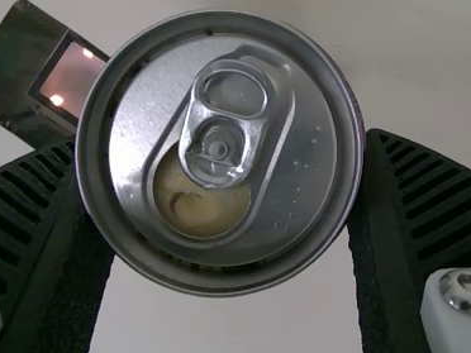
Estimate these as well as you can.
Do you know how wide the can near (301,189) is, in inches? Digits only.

2

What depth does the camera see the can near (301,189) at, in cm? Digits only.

10

